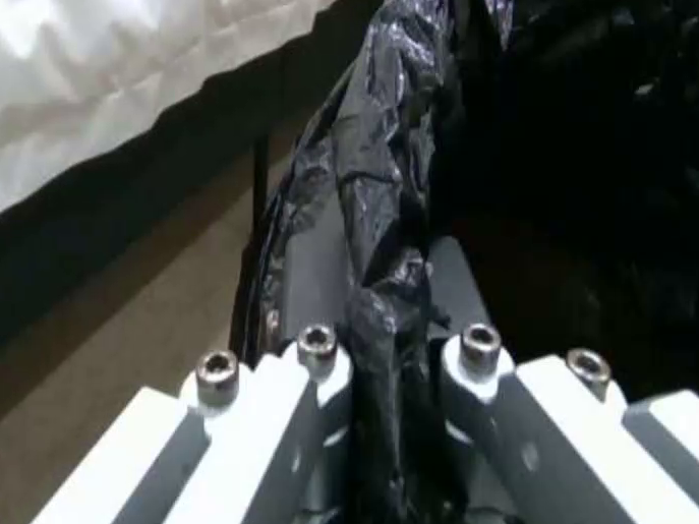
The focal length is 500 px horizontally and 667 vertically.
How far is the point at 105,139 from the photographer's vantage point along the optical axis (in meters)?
0.408

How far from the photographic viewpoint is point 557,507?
0.076m

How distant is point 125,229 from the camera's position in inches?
20.06

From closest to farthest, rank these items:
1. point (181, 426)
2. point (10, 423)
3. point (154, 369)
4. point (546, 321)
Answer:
1. point (181, 426)
2. point (546, 321)
3. point (10, 423)
4. point (154, 369)

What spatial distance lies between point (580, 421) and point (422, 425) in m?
0.031

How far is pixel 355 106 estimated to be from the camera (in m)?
0.126

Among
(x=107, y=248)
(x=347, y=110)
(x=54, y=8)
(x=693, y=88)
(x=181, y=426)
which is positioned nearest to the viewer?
(x=181, y=426)

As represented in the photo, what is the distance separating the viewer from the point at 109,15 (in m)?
0.361

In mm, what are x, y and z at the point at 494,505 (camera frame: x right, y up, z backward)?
(26, -33, -94)

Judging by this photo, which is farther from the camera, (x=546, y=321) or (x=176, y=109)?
(x=176, y=109)

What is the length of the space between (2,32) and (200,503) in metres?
0.334

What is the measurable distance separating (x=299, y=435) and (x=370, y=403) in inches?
0.69

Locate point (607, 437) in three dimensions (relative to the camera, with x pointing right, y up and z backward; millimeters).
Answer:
(36, -18, -72)

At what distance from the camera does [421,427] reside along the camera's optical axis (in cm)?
9.7

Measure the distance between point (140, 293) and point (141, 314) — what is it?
1.41 inches

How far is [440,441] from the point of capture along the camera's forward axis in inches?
3.85

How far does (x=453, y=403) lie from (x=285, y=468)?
0.034 m

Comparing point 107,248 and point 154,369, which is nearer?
point 107,248

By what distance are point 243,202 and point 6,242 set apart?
1.909 feet

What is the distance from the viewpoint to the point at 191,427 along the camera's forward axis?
8.1 centimetres

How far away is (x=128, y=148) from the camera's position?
0.473 metres

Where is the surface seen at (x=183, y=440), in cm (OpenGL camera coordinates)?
(-2.6, -2.1, -7.9)

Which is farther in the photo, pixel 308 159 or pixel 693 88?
pixel 693 88
